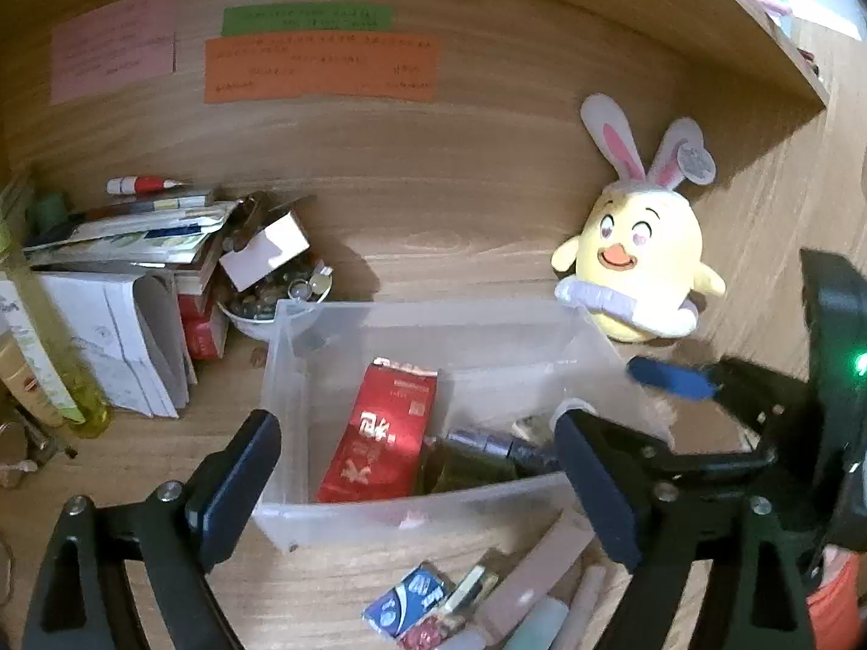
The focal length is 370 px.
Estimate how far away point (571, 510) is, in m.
0.231
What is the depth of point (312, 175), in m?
0.327
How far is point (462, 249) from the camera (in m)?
0.422
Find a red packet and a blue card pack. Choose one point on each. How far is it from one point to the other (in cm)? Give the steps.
Red packet: pixel (378, 435), depth ≈ 25.1 cm
Blue card pack: pixel (407, 593), depth ≈ 17.5 cm
Difference across the image ≈ 8.3 cm
Depth difference = 25.1 − 17.5 = 7.6 cm
Distance = √(difference across the image² + depth difference²) = √(8.3² + 7.6²) = 11.3 cm
